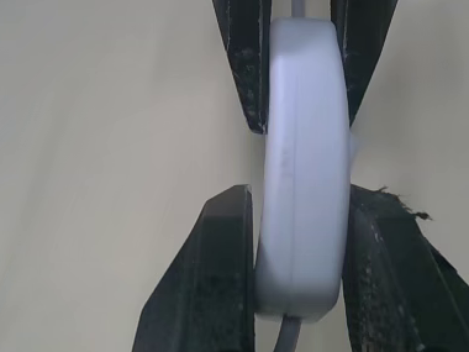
[request] How about the switch near <296, 193>, does it exceed 3 centimeters across?
[reply] No
